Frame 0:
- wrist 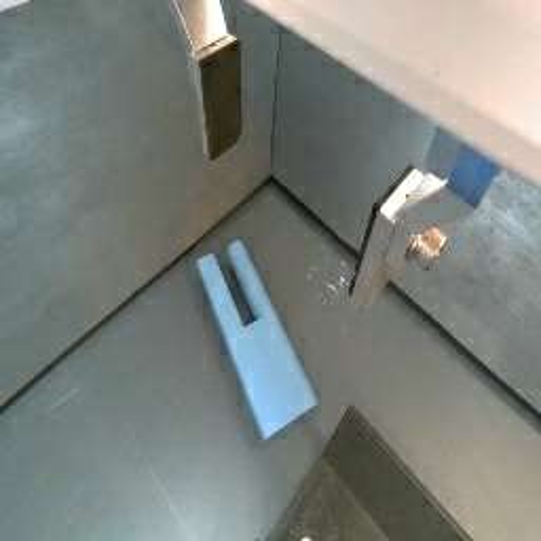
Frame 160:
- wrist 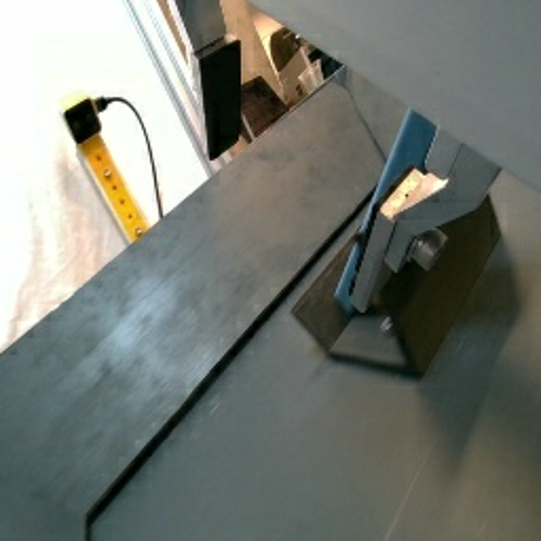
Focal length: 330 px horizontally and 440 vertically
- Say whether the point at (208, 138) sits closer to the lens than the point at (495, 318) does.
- Yep.
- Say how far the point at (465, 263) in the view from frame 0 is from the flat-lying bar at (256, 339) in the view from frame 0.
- Around 0.201 meters, point to point.
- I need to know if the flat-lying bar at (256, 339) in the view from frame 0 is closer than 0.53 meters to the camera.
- Yep.
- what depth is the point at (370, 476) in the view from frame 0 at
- About 0.240 meters.
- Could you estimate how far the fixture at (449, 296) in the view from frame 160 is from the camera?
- Maybe 0.207 meters.
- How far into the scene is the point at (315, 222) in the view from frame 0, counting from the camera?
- I'd estimate 0.387 meters.
